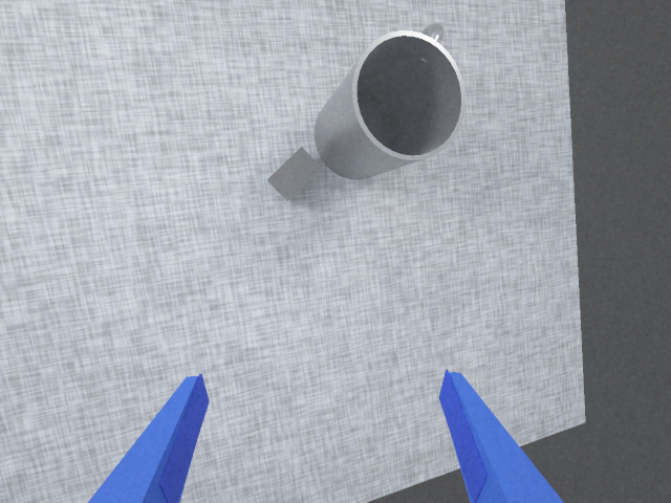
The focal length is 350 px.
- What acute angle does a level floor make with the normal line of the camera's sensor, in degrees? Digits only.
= 74
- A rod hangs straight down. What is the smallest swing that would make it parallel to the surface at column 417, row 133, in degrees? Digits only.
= 0
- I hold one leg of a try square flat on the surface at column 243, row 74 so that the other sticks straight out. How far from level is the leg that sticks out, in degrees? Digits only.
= 90
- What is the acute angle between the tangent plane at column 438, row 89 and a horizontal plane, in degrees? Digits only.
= 90
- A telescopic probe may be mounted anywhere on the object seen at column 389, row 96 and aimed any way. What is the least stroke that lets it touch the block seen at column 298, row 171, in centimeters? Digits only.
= 1
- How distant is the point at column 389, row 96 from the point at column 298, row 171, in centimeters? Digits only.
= 10
